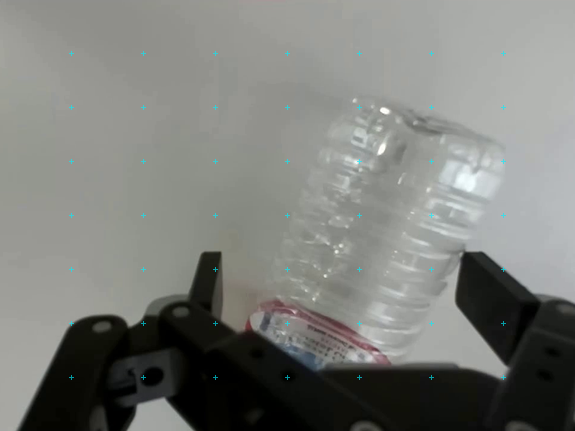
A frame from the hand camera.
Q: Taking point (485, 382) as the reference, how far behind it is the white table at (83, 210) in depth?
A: 4.3 inches
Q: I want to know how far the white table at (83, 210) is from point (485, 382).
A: 7.1 inches
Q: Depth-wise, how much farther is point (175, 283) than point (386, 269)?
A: 1.3 inches
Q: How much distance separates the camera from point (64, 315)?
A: 8.5 inches
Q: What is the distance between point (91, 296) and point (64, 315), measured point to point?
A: 0.8 inches
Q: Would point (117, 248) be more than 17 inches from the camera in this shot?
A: nope
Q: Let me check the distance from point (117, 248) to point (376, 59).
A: 5.8 inches
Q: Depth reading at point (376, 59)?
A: 7.4 inches
